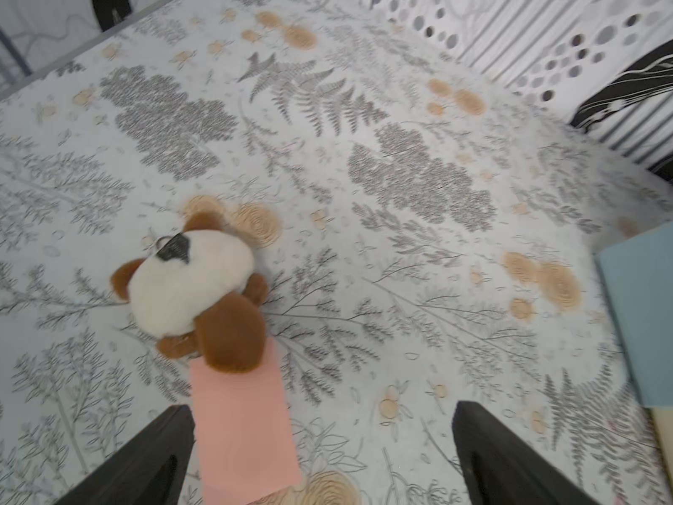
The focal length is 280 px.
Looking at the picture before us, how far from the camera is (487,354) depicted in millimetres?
228

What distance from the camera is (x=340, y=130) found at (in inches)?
11.19

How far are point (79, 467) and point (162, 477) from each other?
0.116m

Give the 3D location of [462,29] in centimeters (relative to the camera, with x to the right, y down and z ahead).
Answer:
(15.6, -26.3, 37.0)

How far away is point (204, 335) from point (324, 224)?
124 mm

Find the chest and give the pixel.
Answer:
(666, 314)

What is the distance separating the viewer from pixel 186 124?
9.51 inches

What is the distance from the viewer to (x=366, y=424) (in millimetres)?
184

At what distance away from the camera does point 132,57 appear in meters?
0.256

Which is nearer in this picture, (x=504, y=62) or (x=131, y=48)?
(x=131, y=48)

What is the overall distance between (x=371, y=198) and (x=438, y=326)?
116mm

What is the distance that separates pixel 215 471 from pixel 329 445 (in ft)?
0.217

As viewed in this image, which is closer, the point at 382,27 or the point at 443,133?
the point at 443,133

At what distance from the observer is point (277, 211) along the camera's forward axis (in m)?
0.230

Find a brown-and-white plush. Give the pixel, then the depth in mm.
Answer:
[194,289], 157 mm

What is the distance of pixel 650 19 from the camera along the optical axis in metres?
0.311

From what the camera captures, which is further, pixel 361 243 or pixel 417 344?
pixel 361 243

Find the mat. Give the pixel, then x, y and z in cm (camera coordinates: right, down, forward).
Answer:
(390, 270), at (4.3, 1.4, 23.6)

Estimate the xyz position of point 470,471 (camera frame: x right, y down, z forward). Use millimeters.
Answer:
(39, 61, 87)

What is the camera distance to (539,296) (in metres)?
0.264
